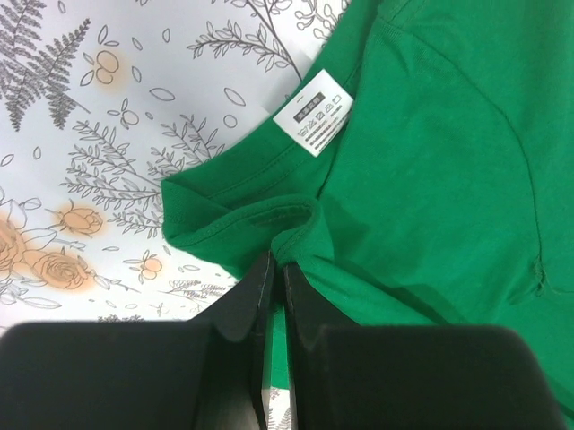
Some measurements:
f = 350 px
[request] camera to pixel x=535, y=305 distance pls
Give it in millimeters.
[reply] 245 millimeters, roughly.
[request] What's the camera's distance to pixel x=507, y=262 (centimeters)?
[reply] Somewhere near 21.7 centimeters.
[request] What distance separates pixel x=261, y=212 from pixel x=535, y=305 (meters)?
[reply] roughly 0.216 meters
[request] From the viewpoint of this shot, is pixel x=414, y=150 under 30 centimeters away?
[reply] yep
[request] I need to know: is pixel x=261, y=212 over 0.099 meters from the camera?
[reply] yep
